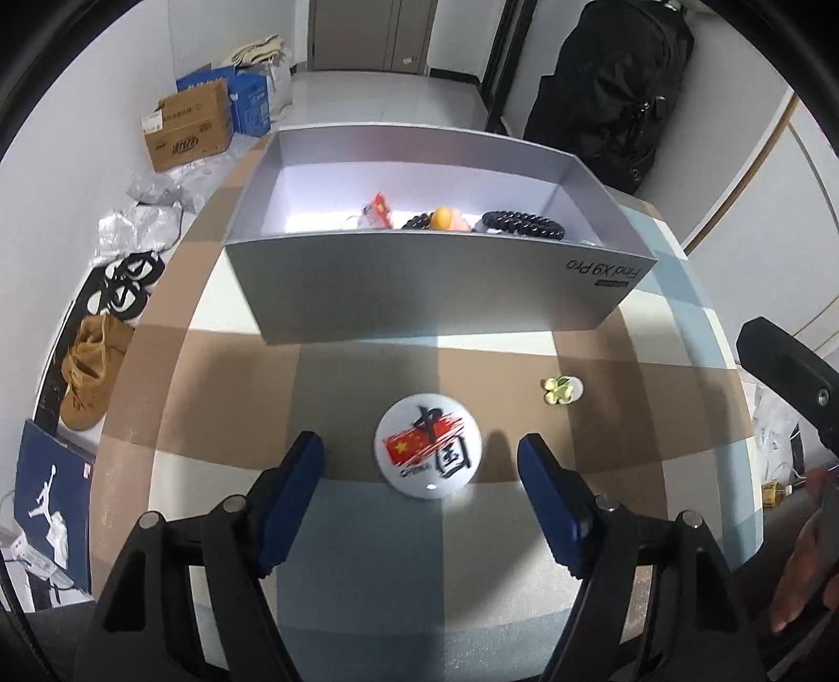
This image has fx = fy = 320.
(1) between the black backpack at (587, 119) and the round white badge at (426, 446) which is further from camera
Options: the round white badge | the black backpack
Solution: the black backpack
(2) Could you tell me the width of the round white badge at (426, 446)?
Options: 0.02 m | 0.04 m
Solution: 0.04 m
